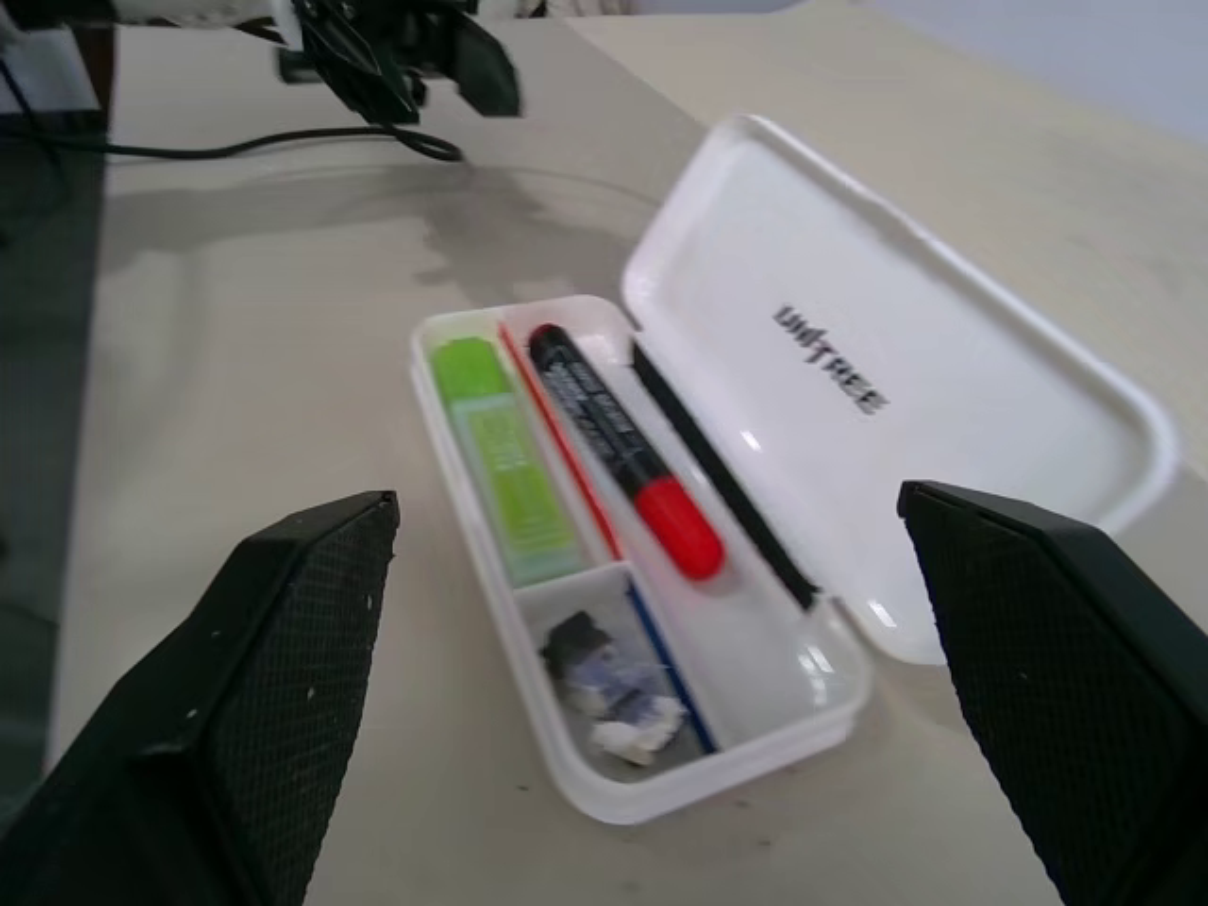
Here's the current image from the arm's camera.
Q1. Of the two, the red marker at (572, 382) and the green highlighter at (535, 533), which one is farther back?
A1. red marker

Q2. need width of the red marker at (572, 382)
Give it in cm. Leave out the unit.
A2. 1.6

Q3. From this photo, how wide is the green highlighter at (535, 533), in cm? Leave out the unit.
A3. 2.2

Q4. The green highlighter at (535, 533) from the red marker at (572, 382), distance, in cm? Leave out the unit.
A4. 6.9

